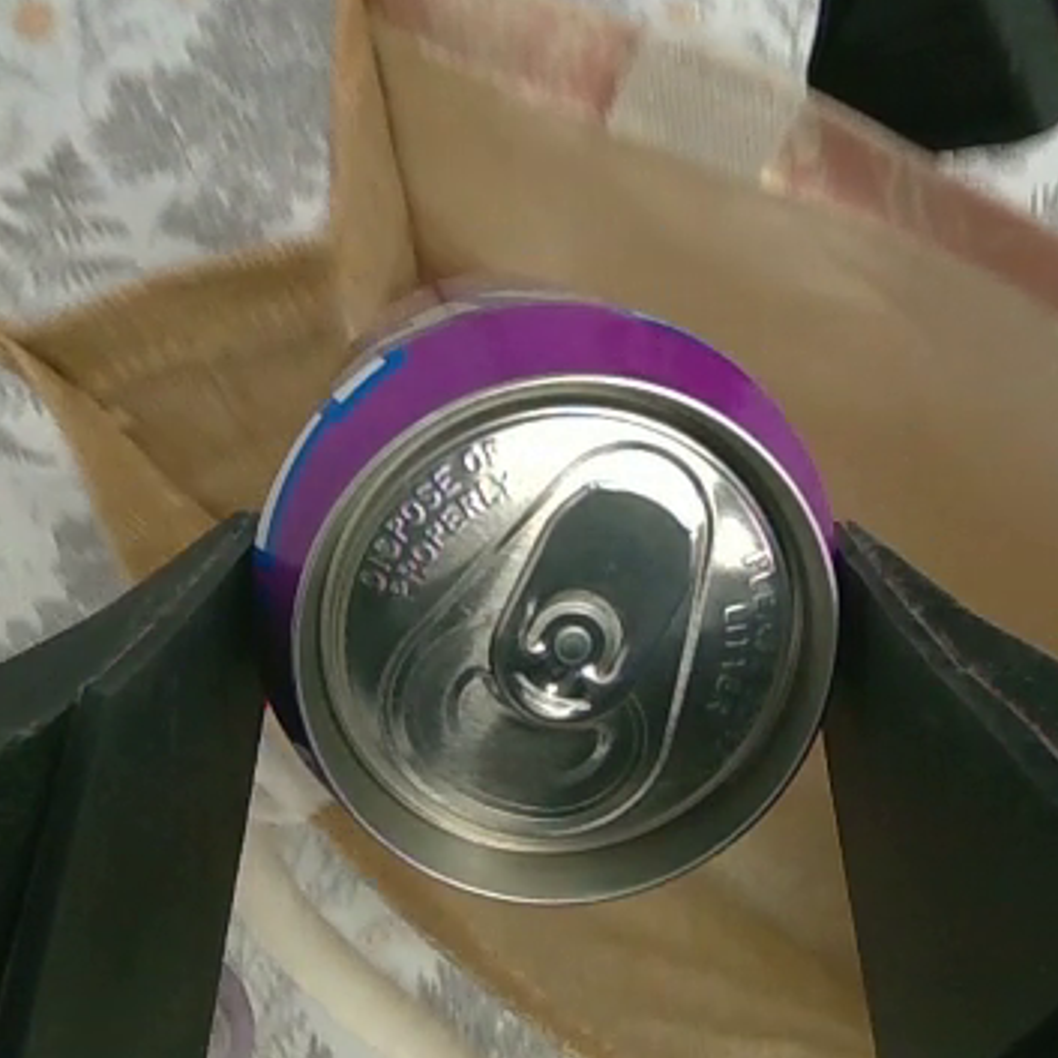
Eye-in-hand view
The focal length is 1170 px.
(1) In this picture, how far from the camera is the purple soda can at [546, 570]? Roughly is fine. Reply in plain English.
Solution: The purple soda can at [546, 570] appears at a camera distance of 4 inches.
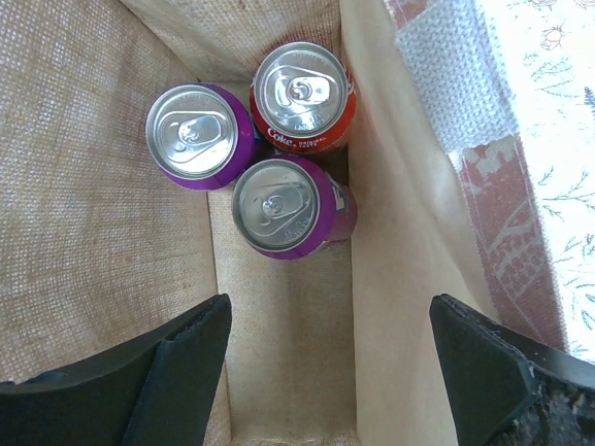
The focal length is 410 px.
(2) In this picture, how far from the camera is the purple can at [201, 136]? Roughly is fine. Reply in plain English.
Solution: The purple can at [201, 136] appears at a camera distance of 9 inches.
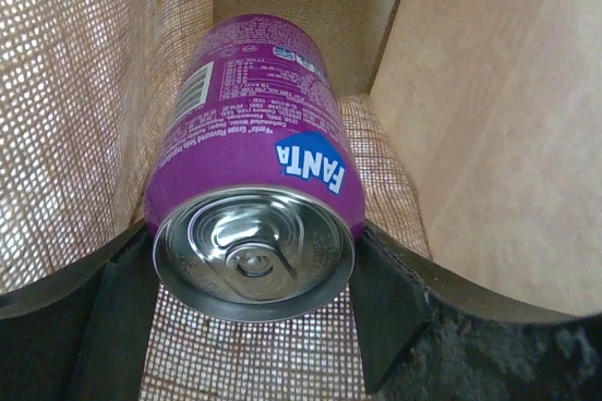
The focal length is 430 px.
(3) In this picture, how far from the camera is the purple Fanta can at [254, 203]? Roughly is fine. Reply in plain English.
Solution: The purple Fanta can at [254, 203] appears at a camera distance of 4 inches.
